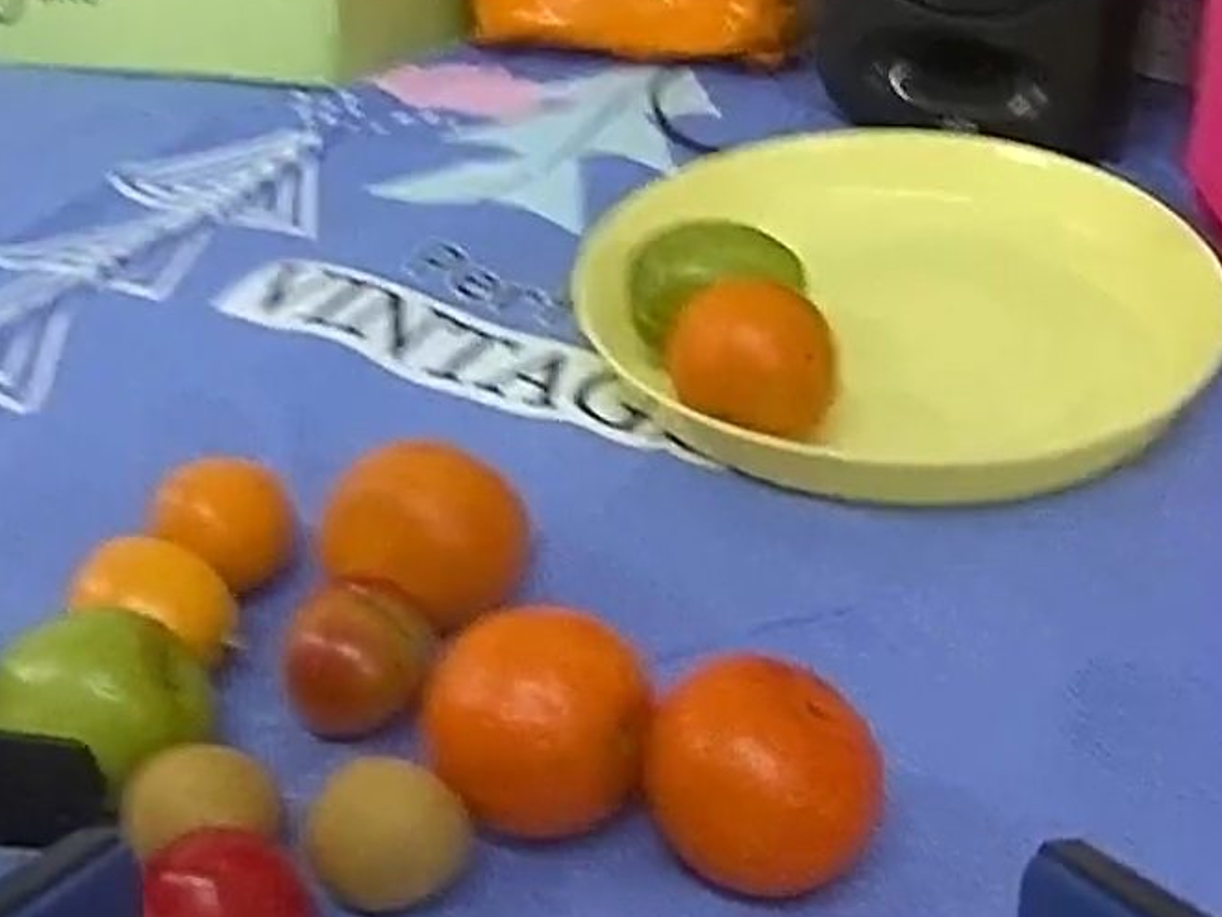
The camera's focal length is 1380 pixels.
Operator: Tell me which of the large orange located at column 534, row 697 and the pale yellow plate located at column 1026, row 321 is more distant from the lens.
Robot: The pale yellow plate is further away.
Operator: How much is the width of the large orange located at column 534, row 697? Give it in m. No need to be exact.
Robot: Roughly 0.04m.
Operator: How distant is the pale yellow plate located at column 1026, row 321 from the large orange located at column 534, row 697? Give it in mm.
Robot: Close to 225mm.
